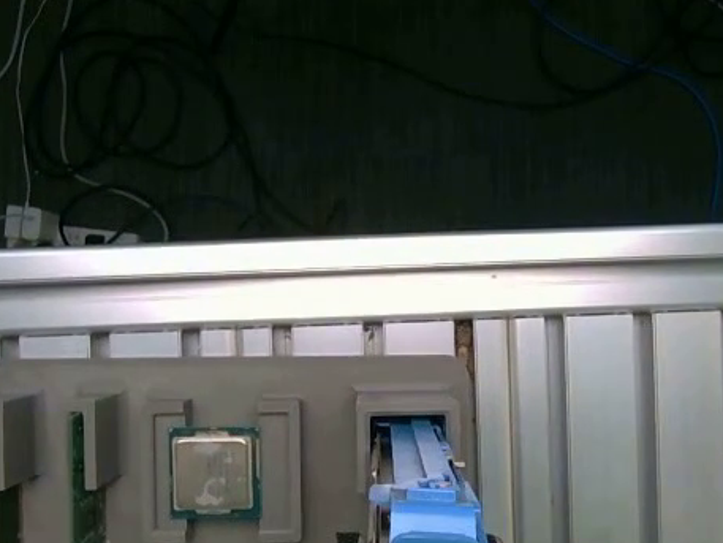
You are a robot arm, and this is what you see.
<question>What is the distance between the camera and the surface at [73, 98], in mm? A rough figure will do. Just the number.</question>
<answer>1164</answer>
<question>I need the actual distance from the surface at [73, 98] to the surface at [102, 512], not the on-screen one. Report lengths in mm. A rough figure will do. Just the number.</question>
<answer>1074</answer>
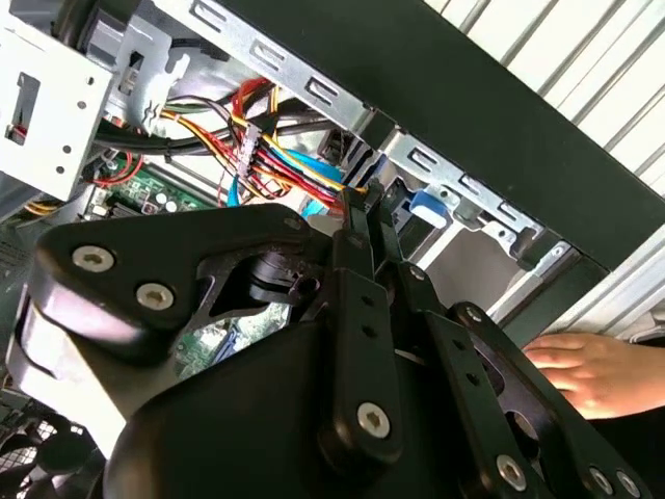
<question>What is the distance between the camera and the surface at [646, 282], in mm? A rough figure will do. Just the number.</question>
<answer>406</answer>
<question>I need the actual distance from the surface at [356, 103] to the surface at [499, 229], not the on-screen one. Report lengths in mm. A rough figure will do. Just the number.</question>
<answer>90</answer>
